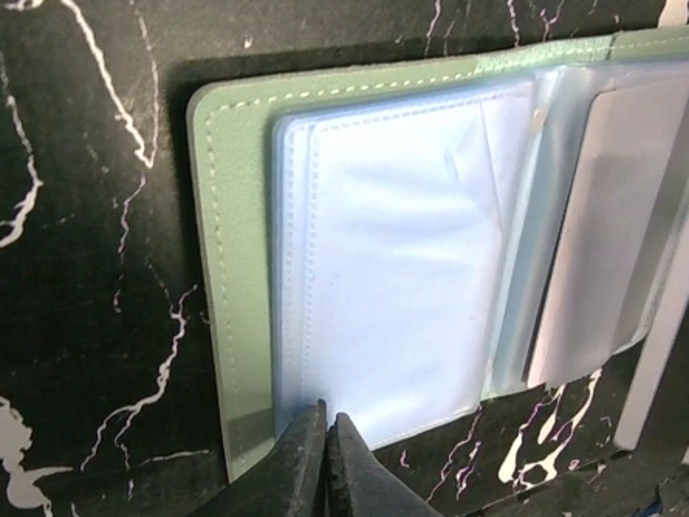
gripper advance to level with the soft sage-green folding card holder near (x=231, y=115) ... 1.4 centimeters
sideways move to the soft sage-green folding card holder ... left 1.5 centimeters
